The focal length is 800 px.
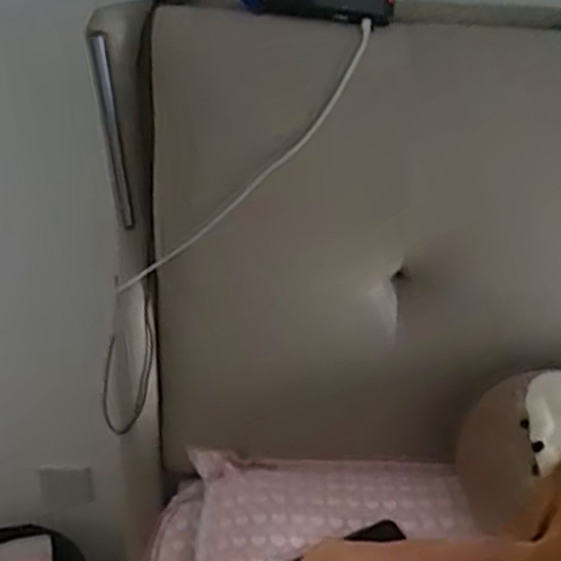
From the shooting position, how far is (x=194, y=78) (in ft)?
3.40

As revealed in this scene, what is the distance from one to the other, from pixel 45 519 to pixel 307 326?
2.353 feet

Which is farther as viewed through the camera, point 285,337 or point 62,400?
point 62,400

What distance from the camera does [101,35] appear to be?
0.97 m

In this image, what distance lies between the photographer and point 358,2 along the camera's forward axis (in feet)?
3.13

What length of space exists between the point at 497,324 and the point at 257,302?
1.067 feet

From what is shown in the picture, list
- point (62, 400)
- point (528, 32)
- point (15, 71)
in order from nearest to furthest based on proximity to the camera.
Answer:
point (528, 32) → point (15, 71) → point (62, 400)

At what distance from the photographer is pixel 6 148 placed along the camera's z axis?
1.21 m

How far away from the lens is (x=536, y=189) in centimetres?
98.6

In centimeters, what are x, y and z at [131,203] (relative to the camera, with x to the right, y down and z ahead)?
(-22.1, -11.3, 119.4)

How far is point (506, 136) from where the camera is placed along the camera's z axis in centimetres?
97.0

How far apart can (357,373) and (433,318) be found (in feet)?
0.41

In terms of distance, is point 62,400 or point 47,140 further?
point 62,400

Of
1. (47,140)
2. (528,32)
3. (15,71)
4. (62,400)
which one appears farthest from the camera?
(62,400)

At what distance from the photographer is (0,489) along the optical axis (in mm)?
1410

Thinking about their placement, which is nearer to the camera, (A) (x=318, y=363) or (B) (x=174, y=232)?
(A) (x=318, y=363)

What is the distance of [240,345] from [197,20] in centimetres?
40.3

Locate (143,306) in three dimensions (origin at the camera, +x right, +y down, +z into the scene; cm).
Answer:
(-17.6, 3.3, 104.2)

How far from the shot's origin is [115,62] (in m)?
1.01

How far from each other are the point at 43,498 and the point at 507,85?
103.6 cm

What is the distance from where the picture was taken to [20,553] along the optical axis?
1.37 metres

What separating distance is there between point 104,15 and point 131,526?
92.2 cm

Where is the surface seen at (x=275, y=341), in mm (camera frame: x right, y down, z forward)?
(-7, 77, 1028)
